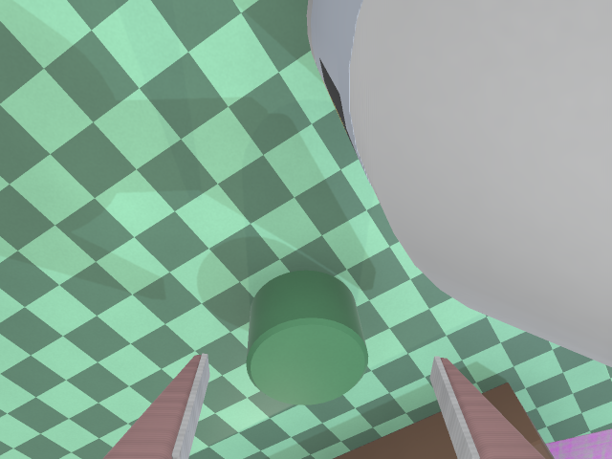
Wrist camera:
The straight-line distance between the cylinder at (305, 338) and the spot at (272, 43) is 78 mm.
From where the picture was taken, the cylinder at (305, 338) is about 121 mm away.
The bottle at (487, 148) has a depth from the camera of 25 mm.
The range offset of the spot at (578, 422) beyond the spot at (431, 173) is 161 mm.
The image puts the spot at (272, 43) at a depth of 104 mm.
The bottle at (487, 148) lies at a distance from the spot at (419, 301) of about 131 mm.
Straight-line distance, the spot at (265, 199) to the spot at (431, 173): 98 mm.
